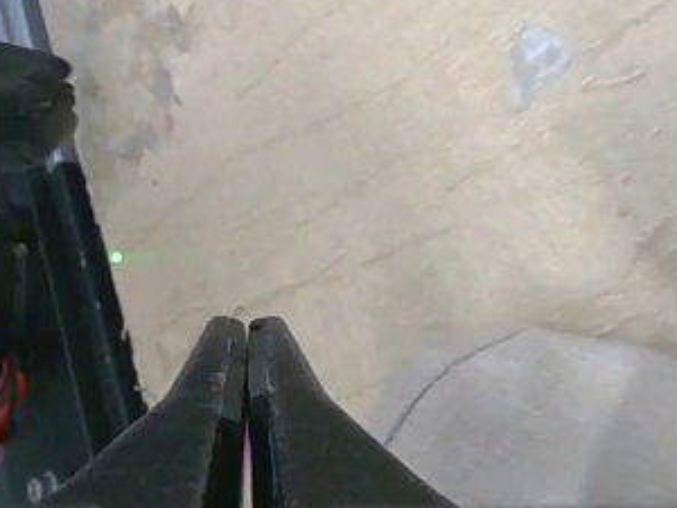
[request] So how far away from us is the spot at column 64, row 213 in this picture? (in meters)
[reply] 0.370
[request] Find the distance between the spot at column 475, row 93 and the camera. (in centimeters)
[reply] 22.0
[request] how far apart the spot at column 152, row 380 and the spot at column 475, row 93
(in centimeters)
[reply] 15.7
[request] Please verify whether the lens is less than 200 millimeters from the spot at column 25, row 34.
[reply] No.
